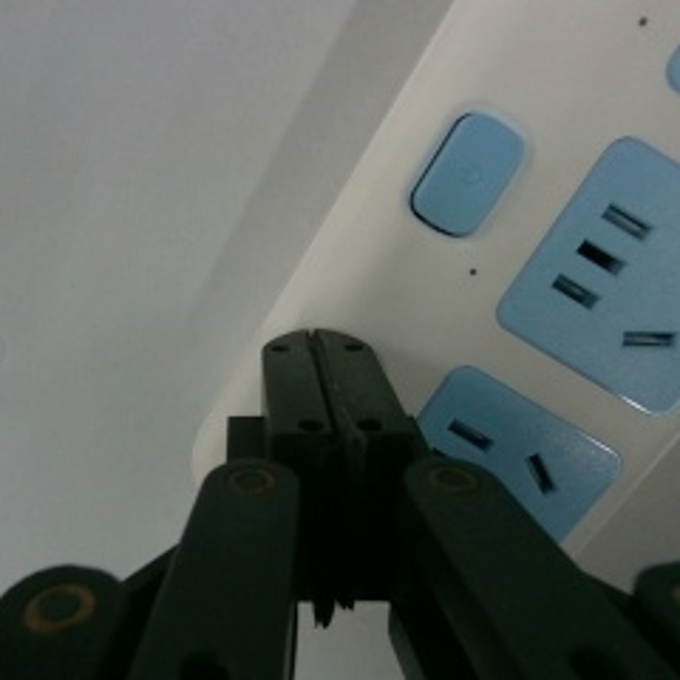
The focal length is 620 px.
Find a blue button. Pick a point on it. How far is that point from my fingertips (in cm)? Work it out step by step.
Where the fingertips would meet: pixel (316, 381), depth ≈ 11.4 cm
Blue button: pixel (463, 171), depth ≈ 9.6 cm
Forward = object depth − fingertip depth = 9.6 − 11.4 = -1.8 cm
Right of the fingertips ≈ 2.2 cm
Down from the fingertips ≈ -3.4 cm
Straight-line distance = √(forward² + right² + down²) = √((-1.8)² + 2.2² + (-3.4)²) = 4.4 cm
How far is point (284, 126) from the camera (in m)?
0.127
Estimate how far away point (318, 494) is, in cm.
7.7
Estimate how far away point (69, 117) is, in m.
0.132
